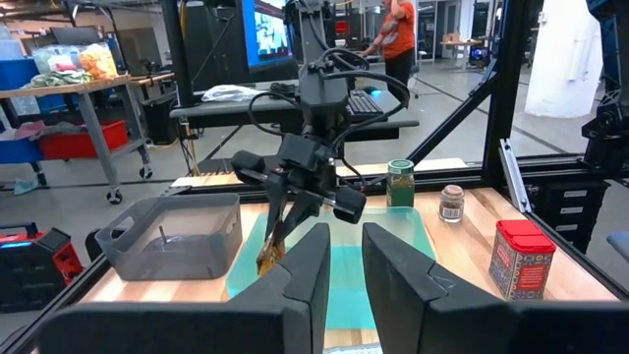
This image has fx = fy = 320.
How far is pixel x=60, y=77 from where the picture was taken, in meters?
2.414 meters from the camera.
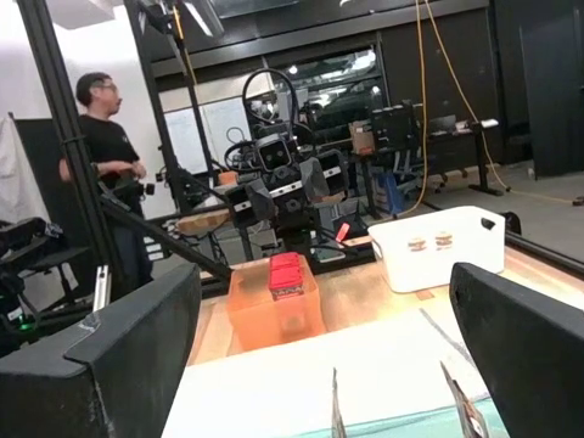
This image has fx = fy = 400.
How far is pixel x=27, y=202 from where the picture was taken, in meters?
2.930 meters from the camera.
